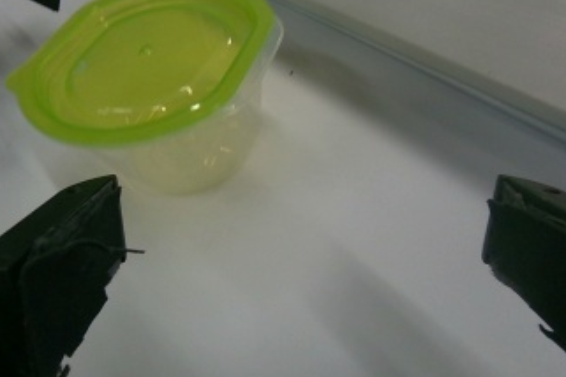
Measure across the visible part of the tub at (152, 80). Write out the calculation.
Physical span ≈ 10.2 cm
Opposite edges: (69, 18), (256, 121)
Span in the image = √((256 - 69)² + (121 - 18)²) = 213 px
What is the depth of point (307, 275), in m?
0.156
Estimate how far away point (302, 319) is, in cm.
14.6
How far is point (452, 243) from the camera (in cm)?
15.2
